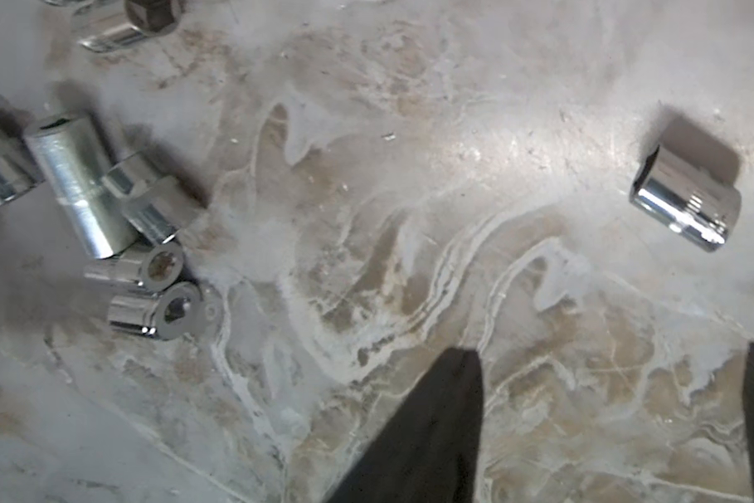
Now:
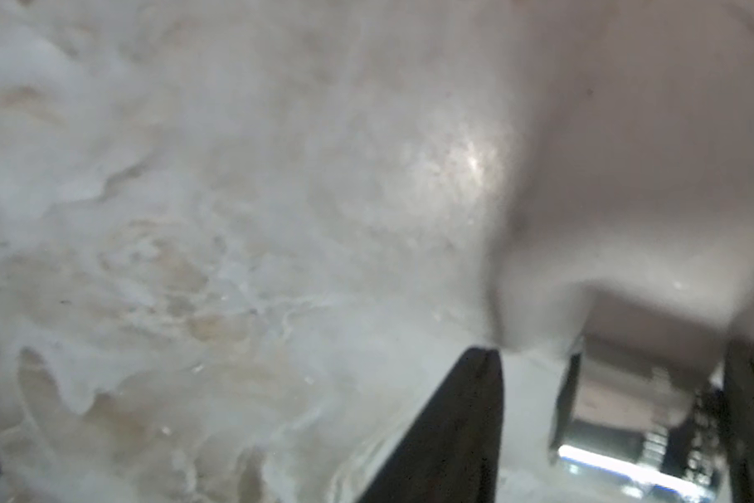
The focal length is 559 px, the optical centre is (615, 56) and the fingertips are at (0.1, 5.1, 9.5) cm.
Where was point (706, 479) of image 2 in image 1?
[720, 230]
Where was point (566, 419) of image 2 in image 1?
[642, 182]
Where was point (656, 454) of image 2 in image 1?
[693, 210]
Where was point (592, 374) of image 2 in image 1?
[664, 158]
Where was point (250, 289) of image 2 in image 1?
[449, 80]
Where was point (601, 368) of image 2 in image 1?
[671, 155]
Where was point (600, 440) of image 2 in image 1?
[661, 194]
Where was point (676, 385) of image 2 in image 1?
[712, 177]
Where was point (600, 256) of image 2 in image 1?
[676, 88]
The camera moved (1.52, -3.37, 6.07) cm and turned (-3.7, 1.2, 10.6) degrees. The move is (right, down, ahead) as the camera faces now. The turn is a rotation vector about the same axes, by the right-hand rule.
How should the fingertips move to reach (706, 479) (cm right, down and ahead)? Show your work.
Match in image 1: (720, 230)
Lens distortion: small
Corrected for the turn = (720, 230) rotated by (3.7, -1.2, -10.6) degrees = (733, 170)
Parallax in y = 170 − 479 = -309 px
Pixels from centre = 170 − 56 = 114 px
Depth = (focal length × move down − pixels from centre × move ahead) / parallax = (559 × (-3.37) − 114 × 6.07) / (-309) = (-1883.83 − 691.98) / (-309) = -2575.81 / (-309) = 8.3 cm
Right of the camera ≈ 1.4 cm
Down from the camera ≈ 5.9 cm
Offset = (right, down, depth) − fingertips = (1.4, 5.9, 8.3) − (0.1, 5.1, 9.5) = (1.3, 0.8, -1.2) cm
If I closed now, would that point be between the fingertips? yes
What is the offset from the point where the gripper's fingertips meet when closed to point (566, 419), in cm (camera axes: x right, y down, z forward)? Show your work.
Match in image 1: (642, 182)
Lens distortion: small
Corrected for the turn = (642, 182) rotated by (3.7, -1.2, -10.6) degrees = (649, 139)
Parallax in y = 139 − 419 = -280 px
Pixels from centre = 139 − 56 = 83 px
Depth = (focal length × move down − pixels from centre × move ahead) / parallax = (559 × (-3.37) − 83 × 6.07) / (-280) = (-1883.83 − 503.81) / (-280) = -2387.64 / (-280) = 8.5 cm
Right of the camera ≈ -0.7 cm
Down from the camera ≈ 5.2 cm
Offset = (right, down, depth) − fingertips = (-0.7, 5.2, 8.5) − (0.1, 5.1, 9.5) = (-0.8, 0.1, -1.0) cm
If I closed now, would that point be between the fingertips? yes
